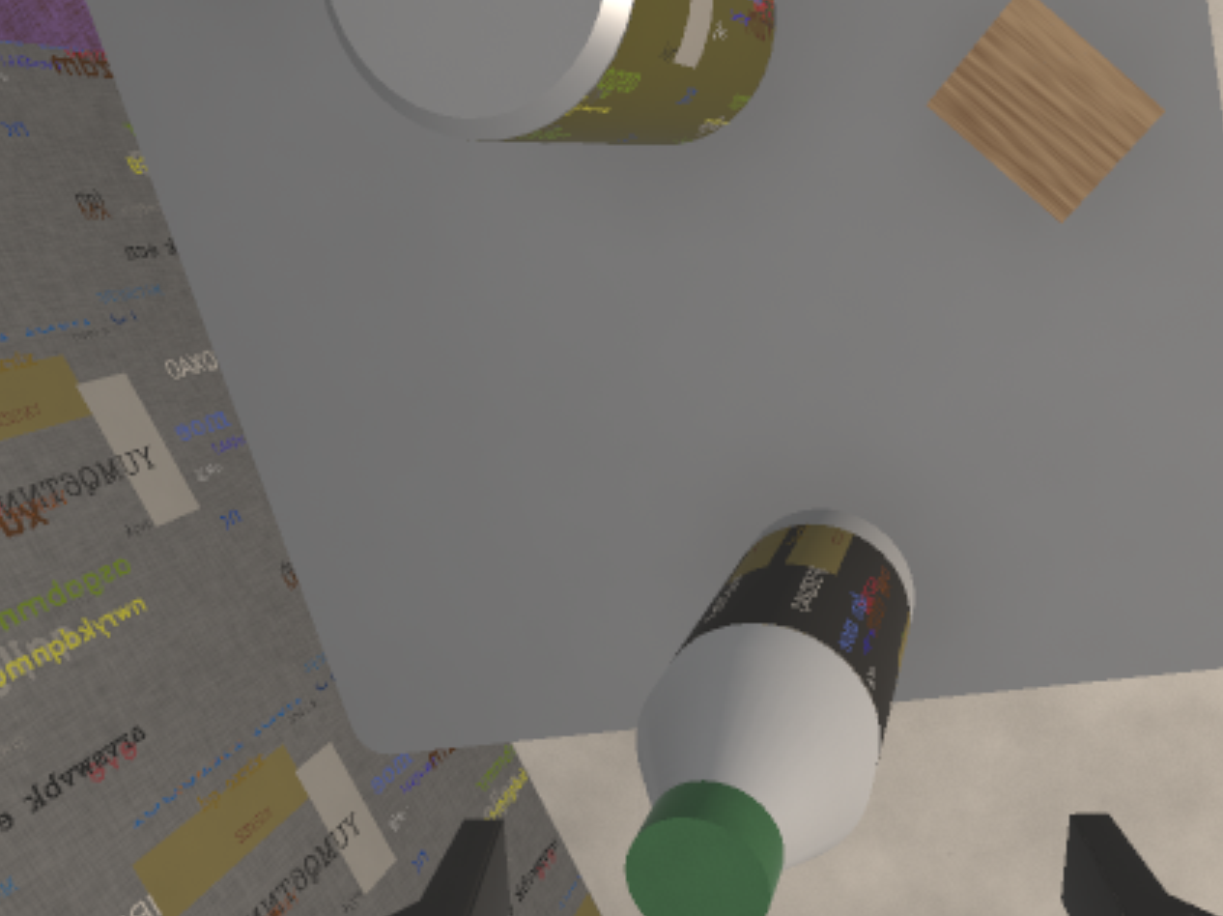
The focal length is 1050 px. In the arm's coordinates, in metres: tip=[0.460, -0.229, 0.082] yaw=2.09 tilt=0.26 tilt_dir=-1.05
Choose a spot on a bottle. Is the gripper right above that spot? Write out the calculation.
Bottle: at (769, 723)
Going straight down, the gripper lands at: (837, 707)
Error right in the image ≈ -0.013 m
Error up in the image ≈ 0.002 m
Image right, in the arm's axes = (cos(yaw), sin(yaw)) = (cos(2.09), sin(2.09)) = (-0.496, 0.868)
Image up, in the arm's axes = (-sin(yaw), cos(yaw)) = (-0.868, -0.496)
Move = error right * image right + error up * image up = -0.013 * (-0.496, 0.868) + 0.002 * (-0.868, -0.496) = (0.005, -0.012) m
New position = tip + move = (0.460, -0.229) + (0.005, -0.012) = (0.465, -0.241) m
Distance to move = sqrt(0.005^2 + (-0.012)^2) = 0.013 m
Lined up (within 0.02 m)? 0.013 < 0.02, so yes
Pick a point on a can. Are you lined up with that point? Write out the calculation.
Can: at (557, 42)
Going straight down, the gripper lands at: (837, 707)
Error right in the image ≈ -0.053 m
Error up in the image ≈ 0.139 m
Image right, in the arm's axes = (cos(yaw), sin(yaw)) = (cos(2.09), sin(2.09)) = (-0.496, 0.868)
Image up, in the arm's axes = (-sin(yaw), cos(yaw)) = (-0.868, -0.496)
Move = error right * image right + error up * image up = -0.053 * (-0.496, 0.868) + 0.139 * (-0.868, -0.496) = (-0.094, -0.115) m
New position = tip + move = (0.460, -0.229) + (-0.094, -0.115) = (0.366, -0.344) m
Distance to move = sqrt((-0.094)^2 + (-0.115)^2) = 0.149 m
Lined up (within 0.02 m)? 0.149 >= 0.02, so no
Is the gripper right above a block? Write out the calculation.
Block: at (1044, 105)
Going straight down, the gripper lands at: (837, 707)
Error right in the image ≈ 0.036 m
Error up in the image ≈ 0.131 m
Image right, in the arm's axes = (cos(yaw), sin(yaw)) = (cos(2.09), sin(2.09)) = (-0.496, 0.868)
Image up, in the arm's axes = (-sin(yaw), cos(yaw)) = (-0.868, -0.496)
Move = error right * image right + error up * image up = 0.036 * (-0.496, 0.868) + 0.131 * (-0.868, -0.496) = (-0.132, -0.034) m
New position = tip + move = (0.460, -0.229) + (-0.132, -0.034) = (0.328, -0.263) m
Distance to move = sqrt((-0.132)^2 + (-0.034)^2) = 0.136 m
Lined up (within 0.02 m)? 0.136 >= 0.02, so no
